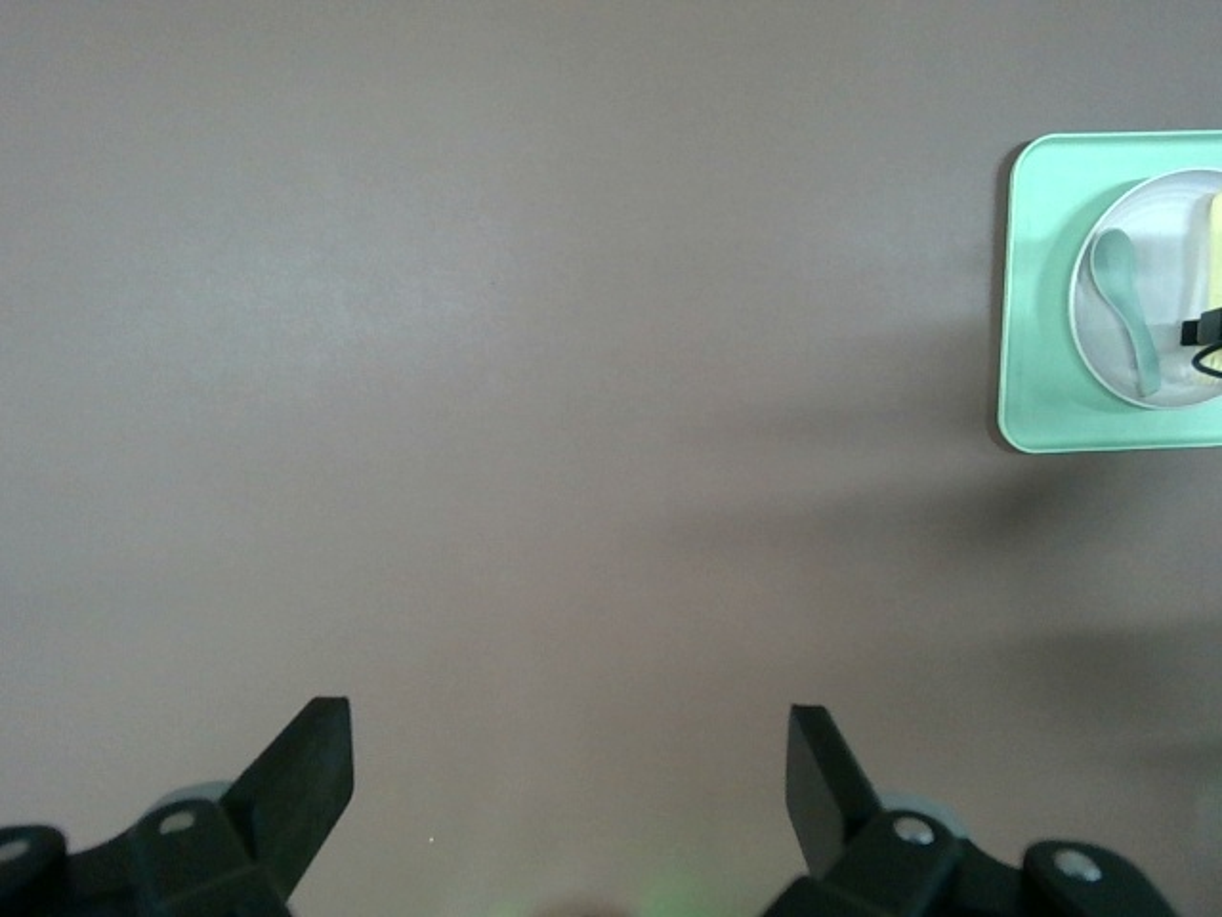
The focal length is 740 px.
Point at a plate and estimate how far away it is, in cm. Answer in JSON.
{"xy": [1165, 211], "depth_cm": 61.8}
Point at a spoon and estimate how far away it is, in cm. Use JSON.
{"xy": [1114, 256], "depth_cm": 62.0}
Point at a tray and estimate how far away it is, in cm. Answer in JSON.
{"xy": [1054, 409], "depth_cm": 64.8}
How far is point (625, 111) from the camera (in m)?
0.60
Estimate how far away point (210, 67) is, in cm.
57.9
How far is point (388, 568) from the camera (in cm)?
64.8
